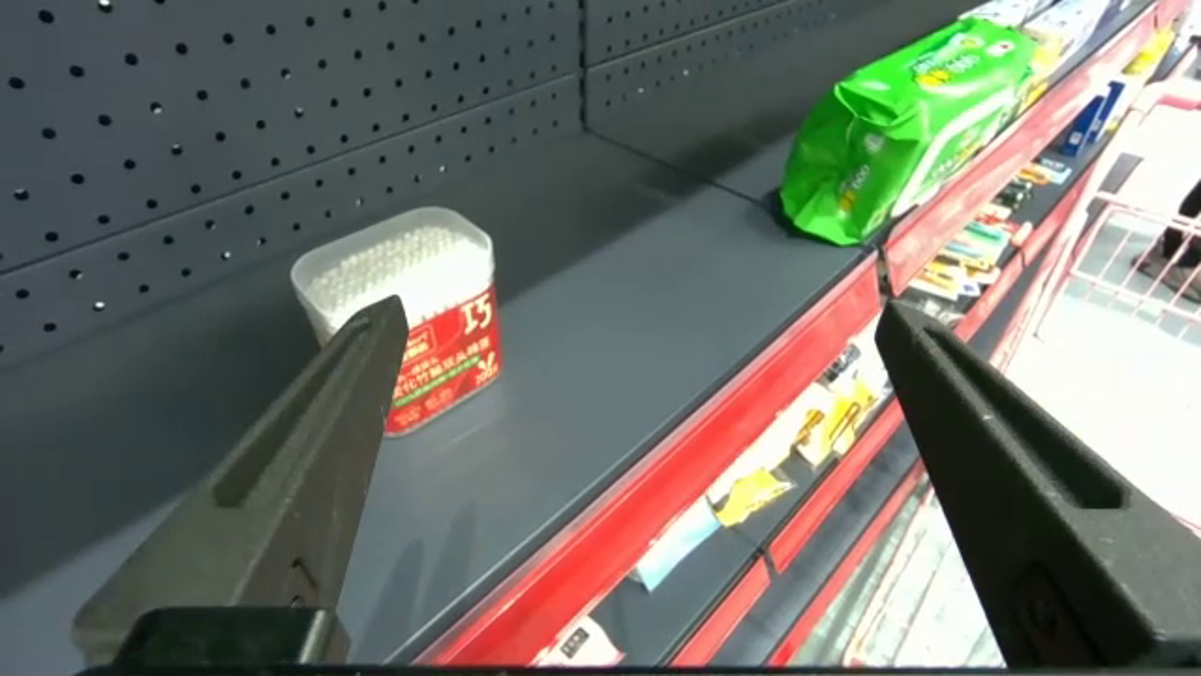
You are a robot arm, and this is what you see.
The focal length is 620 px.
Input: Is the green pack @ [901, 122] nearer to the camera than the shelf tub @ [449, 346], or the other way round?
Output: the shelf tub
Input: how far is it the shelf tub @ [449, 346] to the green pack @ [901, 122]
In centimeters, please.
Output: roughly 30.0 cm
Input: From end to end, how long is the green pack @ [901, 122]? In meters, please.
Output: roughly 0.225 m
